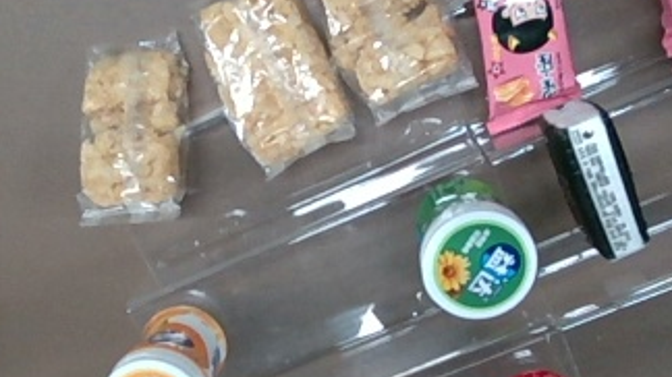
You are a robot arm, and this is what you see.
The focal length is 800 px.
To fit around the small black packet located at (x=585, y=148), the fingers should spread 1.2 inches.
Taking its longest dimension, the small black packet located at (x=585, y=148) measures about 3.3 inches.
